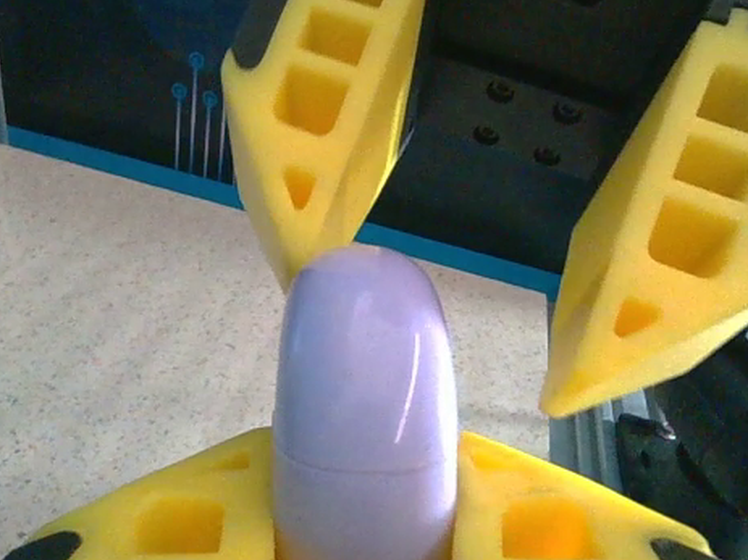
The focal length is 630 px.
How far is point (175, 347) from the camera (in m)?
0.48
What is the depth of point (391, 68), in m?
0.10
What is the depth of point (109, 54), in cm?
69.7
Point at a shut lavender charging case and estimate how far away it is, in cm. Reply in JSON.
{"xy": [362, 417], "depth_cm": 6.1}
